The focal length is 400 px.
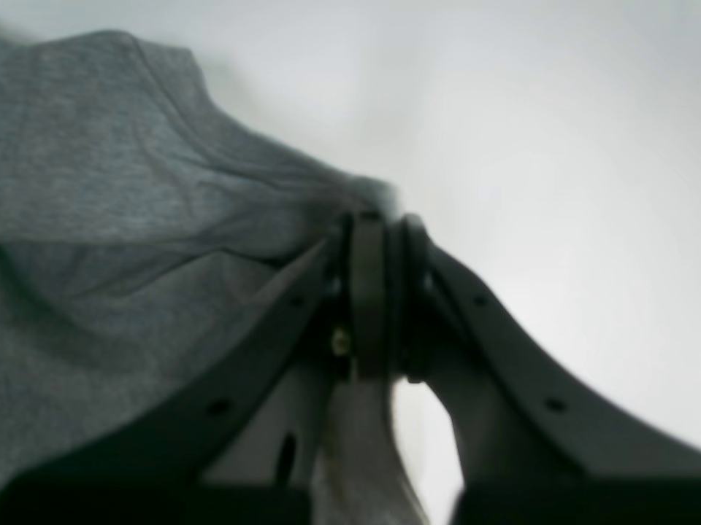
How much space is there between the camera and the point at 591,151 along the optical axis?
26.8 cm

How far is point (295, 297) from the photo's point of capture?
0.295 ft

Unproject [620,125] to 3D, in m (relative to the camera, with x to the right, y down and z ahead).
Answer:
(0.198, -0.101, 0.274)

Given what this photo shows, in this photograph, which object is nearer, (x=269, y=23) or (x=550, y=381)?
(x=550, y=381)

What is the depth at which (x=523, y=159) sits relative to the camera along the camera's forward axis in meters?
0.262

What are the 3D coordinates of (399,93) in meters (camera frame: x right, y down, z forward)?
(0.033, -0.111, 0.261)

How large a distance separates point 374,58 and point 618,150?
185mm

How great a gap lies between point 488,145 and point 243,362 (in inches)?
9.46

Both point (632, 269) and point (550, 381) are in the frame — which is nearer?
point (550, 381)

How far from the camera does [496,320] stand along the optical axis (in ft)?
0.250

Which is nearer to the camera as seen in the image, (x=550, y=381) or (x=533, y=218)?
(x=550, y=381)

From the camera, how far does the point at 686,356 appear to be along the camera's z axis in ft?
0.817

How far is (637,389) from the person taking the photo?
0.243 m

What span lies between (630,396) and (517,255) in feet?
0.387

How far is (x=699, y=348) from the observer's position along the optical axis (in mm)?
251

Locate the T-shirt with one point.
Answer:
(69, 183)

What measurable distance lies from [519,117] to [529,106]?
0.040 ft

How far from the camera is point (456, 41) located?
0.897 feet
